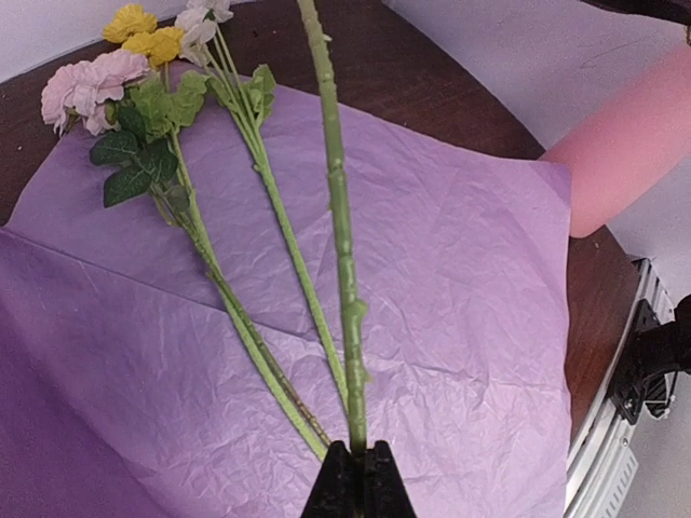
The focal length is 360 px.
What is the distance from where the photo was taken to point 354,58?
1.412 ft

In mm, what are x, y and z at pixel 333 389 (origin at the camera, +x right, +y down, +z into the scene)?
(-16, 86, 251)

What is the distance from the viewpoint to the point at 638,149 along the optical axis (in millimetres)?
285

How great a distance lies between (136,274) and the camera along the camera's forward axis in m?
0.236

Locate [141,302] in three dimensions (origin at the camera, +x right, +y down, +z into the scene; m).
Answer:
(-0.150, 0.024, 0.226)

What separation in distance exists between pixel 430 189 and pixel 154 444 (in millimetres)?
331

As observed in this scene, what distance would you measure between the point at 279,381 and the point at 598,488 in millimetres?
356

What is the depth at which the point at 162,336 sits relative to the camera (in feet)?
0.732

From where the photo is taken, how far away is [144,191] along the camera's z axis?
0.206m

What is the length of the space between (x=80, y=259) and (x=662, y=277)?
0.787 m

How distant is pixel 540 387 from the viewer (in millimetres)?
295

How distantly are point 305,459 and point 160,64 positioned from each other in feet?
1.343

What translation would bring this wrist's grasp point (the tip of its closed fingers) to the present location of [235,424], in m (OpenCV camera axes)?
(-0.079, 0.049, 0.122)

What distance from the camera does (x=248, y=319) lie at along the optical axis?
240mm

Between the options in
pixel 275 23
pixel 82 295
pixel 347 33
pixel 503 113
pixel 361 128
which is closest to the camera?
pixel 82 295

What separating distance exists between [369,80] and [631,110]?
309 millimetres

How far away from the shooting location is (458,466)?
253mm

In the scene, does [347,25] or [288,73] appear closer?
[288,73]

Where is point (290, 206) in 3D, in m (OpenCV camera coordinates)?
(-0.055, -0.052, 0.302)

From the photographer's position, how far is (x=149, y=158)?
0.226 metres

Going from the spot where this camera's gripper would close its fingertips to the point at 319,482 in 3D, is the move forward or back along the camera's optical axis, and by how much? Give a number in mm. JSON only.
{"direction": "back", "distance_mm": 22}

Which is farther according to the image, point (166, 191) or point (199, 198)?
point (199, 198)

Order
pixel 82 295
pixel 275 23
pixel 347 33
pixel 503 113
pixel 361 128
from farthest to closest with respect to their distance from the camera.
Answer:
pixel 503 113, pixel 347 33, pixel 275 23, pixel 361 128, pixel 82 295

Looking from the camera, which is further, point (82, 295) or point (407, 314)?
point (407, 314)

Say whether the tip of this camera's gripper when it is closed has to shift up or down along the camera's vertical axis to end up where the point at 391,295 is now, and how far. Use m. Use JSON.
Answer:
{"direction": "up", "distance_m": 0.031}

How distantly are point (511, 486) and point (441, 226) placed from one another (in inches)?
9.89

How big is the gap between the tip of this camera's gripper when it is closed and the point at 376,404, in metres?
0.168
